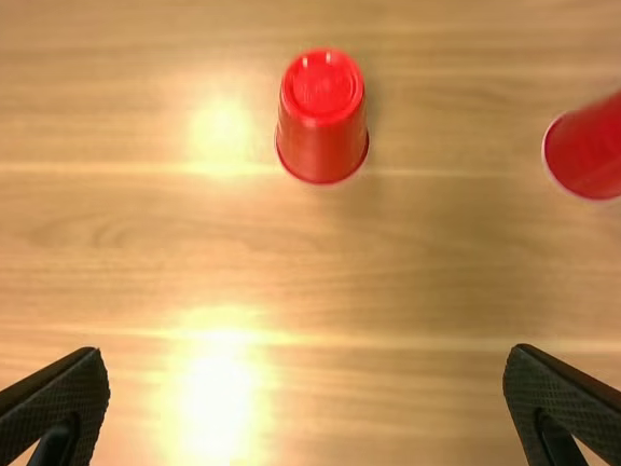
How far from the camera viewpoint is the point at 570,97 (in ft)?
1.394

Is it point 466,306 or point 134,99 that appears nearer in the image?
point 466,306

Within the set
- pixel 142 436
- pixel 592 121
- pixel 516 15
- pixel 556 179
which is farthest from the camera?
pixel 516 15

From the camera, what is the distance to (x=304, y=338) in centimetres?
39.3

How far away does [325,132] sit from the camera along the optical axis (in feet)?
1.045

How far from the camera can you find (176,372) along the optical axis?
39.0 centimetres

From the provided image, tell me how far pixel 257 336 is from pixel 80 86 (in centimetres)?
31.6

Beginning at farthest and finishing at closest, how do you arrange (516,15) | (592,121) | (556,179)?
(516,15), (556,179), (592,121)

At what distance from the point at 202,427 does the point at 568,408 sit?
0.377m

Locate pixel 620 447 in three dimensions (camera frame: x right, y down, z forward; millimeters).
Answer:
(42, 29, 58)

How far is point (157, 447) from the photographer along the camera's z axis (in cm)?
38.0

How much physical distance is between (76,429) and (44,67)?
0.485m

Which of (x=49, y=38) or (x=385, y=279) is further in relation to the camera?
(x=49, y=38)

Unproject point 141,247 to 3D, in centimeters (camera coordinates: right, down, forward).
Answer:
(-16.4, 1.4, 40.7)

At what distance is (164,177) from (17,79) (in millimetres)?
196

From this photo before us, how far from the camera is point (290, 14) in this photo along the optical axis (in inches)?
17.34

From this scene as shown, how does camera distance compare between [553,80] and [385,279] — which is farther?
[553,80]

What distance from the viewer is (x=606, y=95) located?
42.5 centimetres

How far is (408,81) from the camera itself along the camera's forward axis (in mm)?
429

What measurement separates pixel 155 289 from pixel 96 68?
0.795 ft

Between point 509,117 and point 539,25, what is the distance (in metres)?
0.108

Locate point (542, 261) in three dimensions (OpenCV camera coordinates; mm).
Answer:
(220, 27, 402)

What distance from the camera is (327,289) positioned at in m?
0.400
